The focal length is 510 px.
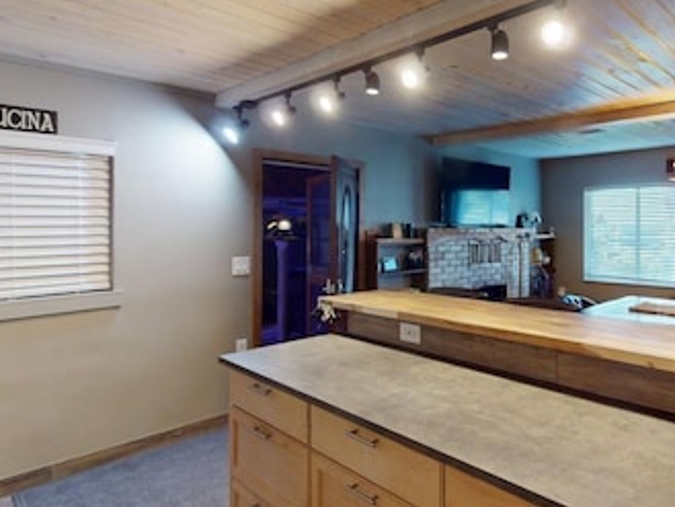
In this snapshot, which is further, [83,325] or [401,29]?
[83,325]

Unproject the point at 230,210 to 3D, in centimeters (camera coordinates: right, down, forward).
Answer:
(-76, -34, 415)

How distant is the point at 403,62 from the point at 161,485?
9.35ft

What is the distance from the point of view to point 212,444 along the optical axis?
3892mm

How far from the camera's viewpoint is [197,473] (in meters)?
3.48

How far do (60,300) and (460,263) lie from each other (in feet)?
11.7

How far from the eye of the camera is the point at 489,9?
1933 mm

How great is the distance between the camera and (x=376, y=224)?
4.99 m

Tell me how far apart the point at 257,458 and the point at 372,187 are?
3.16 metres

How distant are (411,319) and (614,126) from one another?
3102 mm

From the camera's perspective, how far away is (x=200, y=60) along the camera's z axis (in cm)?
321

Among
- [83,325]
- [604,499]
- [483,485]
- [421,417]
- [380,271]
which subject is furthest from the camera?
[380,271]

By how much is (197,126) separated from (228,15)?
1572 mm

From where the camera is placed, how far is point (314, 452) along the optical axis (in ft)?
6.25

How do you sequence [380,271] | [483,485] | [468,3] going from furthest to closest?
[380,271] → [468,3] → [483,485]

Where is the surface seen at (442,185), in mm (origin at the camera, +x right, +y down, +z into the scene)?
(1185, -746, 5434)

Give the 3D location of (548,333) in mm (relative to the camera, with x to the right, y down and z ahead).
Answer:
(791, 299, 1781)

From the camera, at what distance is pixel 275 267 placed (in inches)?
262

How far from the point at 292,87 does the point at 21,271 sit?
76.8 inches

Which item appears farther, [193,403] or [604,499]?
[193,403]

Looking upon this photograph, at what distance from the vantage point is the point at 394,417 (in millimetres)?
1646

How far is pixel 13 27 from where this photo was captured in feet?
9.36
